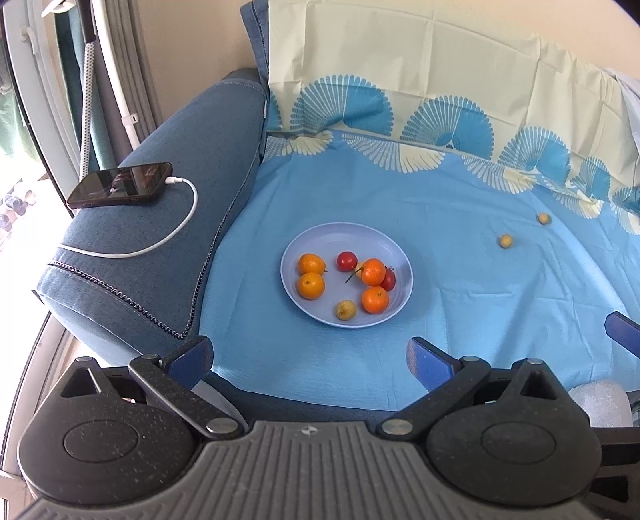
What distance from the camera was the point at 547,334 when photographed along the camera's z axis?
0.367 m

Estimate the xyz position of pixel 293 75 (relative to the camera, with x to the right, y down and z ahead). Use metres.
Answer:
(-0.043, -0.448, 0.590)

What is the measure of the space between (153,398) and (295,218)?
46.4 centimetres

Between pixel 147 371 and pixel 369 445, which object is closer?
pixel 369 445

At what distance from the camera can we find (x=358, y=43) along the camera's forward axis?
53.8cm

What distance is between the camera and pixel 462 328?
38.7 centimetres

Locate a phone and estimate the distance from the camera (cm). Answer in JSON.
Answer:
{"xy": [119, 184], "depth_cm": 31.9}

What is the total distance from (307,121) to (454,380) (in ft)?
2.320

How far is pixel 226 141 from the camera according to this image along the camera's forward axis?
482 mm

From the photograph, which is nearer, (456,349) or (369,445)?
(369,445)

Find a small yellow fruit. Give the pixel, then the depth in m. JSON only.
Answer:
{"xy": [345, 309], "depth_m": 0.387}

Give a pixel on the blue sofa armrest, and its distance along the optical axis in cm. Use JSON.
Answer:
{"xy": [159, 256], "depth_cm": 30.7}

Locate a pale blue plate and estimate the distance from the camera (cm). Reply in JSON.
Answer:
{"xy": [383, 239], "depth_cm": 46.7}

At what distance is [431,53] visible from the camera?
52.8cm

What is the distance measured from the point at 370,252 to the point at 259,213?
20.1cm

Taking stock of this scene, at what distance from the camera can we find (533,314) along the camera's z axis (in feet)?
1.286

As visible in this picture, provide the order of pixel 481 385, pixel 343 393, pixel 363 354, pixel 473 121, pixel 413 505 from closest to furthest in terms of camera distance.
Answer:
pixel 413 505 < pixel 481 385 < pixel 343 393 < pixel 363 354 < pixel 473 121

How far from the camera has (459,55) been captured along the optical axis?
51.6 centimetres

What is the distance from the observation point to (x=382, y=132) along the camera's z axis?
0.677 m

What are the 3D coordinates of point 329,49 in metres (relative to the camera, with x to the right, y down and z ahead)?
(0.042, -0.507, 0.553)

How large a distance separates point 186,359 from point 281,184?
507 mm
